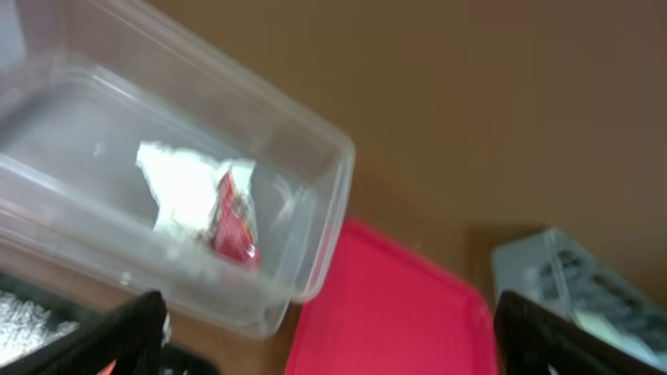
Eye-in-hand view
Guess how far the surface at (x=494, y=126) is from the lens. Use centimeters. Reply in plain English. From where the picture was taken, the surface at (x=494, y=126) is about 45.6 cm away.
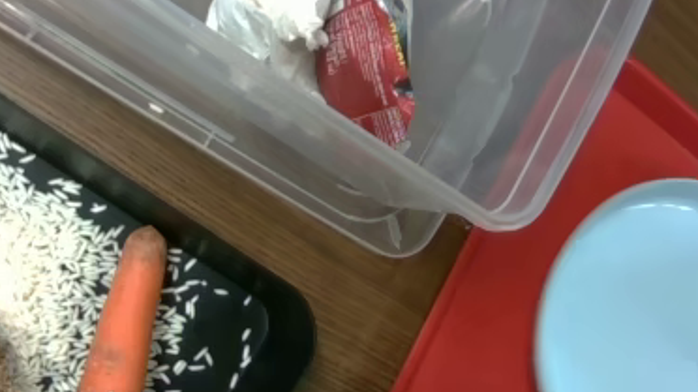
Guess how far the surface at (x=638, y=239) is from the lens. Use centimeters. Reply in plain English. From where the picture was taken, the surface at (x=638, y=239) is about 36.4 cm away.
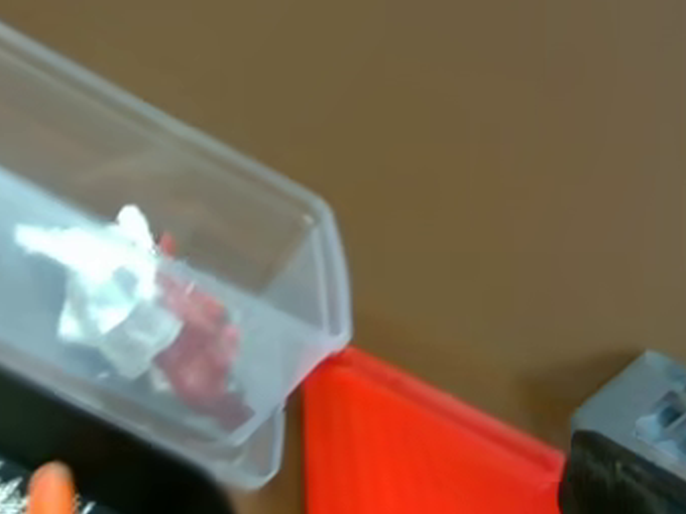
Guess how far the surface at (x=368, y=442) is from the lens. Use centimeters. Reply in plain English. From where the picture was taken, the surface at (x=368, y=442) is about 46.2 cm away.
